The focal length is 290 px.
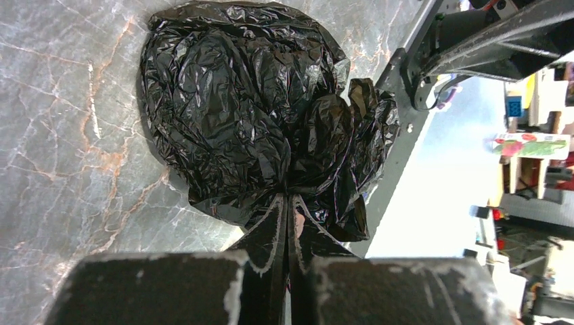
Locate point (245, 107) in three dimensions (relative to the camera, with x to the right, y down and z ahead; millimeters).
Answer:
(-22, -27, 141)

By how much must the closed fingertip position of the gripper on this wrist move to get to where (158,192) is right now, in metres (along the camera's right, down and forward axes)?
(-0.070, -0.003, 0.009)

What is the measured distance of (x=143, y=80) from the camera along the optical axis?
145mm

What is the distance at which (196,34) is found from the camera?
0.470 ft

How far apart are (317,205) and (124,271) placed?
0.114m

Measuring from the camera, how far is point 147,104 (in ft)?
0.481

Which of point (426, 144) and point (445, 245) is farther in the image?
point (445, 245)

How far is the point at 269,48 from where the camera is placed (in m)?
0.141

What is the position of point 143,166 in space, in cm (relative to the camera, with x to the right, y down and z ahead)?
(-7.7, 0.2, 15.2)

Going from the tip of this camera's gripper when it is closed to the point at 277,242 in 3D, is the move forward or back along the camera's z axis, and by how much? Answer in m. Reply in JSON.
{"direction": "back", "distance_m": 0.063}

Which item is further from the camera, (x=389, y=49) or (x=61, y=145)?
(x=389, y=49)

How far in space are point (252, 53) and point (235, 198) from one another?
72 millimetres

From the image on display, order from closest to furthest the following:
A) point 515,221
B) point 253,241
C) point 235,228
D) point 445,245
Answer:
1. point 253,241
2. point 235,228
3. point 445,245
4. point 515,221

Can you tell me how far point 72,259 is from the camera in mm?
134

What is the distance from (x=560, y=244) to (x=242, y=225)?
4.142 m

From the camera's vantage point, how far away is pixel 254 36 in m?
0.146

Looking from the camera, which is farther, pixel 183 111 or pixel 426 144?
pixel 426 144

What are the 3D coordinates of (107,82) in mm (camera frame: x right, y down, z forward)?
(-86, -38, 136)

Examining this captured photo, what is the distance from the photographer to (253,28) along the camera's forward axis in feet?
0.480

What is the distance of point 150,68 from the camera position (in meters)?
0.144

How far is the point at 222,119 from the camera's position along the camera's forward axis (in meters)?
0.143

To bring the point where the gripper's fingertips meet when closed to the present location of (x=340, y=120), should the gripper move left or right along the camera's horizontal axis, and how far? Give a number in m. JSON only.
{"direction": "right", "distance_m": 0.025}

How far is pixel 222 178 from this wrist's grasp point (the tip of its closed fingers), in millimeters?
35

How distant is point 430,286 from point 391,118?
0.132m

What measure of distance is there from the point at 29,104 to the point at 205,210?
87 mm

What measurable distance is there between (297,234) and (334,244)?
0.52 inches

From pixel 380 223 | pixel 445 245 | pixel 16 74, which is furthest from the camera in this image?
pixel 445 245
